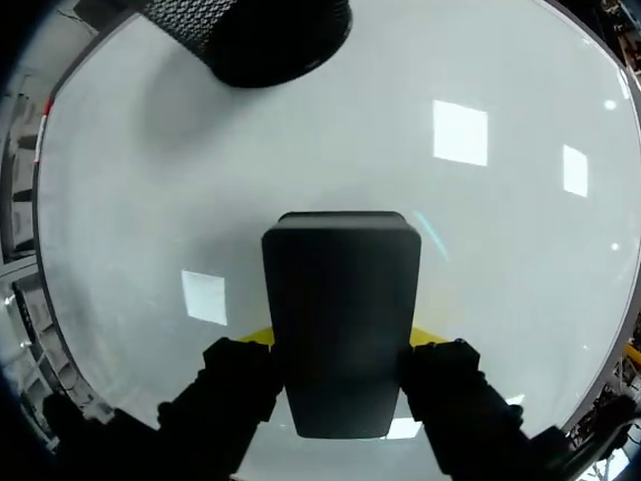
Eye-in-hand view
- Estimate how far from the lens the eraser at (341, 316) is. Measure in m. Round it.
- 0.07 m
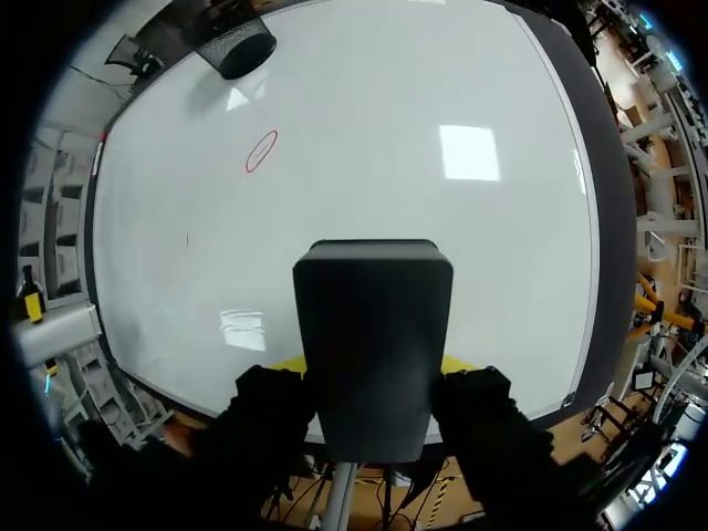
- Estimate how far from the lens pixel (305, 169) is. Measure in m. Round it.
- 0.18 m
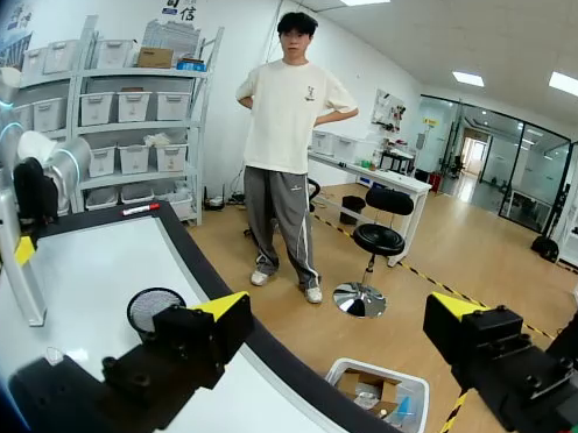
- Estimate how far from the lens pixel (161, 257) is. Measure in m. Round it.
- 0.53 m
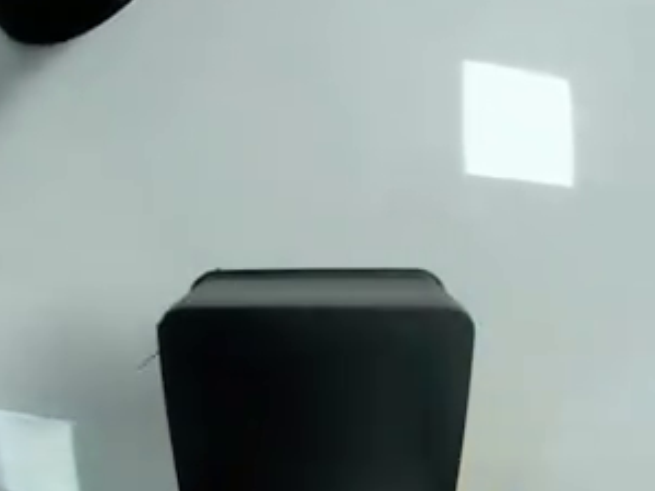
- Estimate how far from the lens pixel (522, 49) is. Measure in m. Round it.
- 0.14 m
